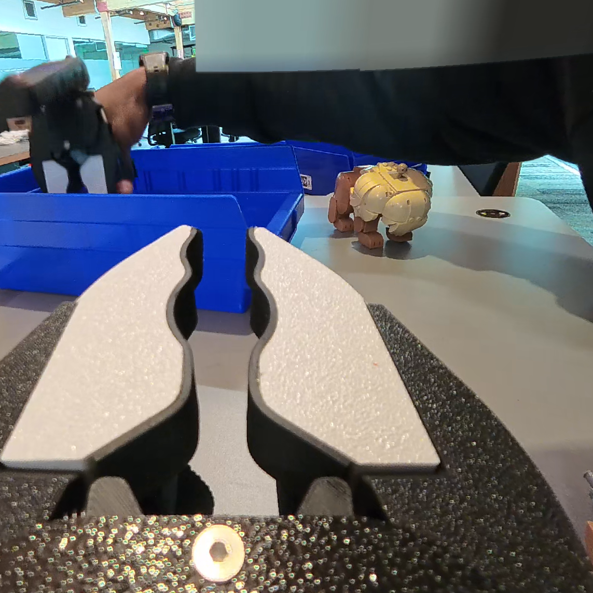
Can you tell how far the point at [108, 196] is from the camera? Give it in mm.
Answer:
The point at [108, 196] sits about 292 millimetres away.
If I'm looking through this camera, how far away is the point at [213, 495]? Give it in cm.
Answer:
19.6 centimetres from the camera.
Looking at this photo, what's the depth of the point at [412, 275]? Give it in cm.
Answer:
The point at [412, 275] sits about 40.0 centimetres away.
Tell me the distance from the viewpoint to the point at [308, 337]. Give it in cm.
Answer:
About 8.7 centimetres.
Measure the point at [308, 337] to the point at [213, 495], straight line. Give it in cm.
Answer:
About 14.3 centimetres, straight-line.
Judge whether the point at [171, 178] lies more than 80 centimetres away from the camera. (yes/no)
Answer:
No.
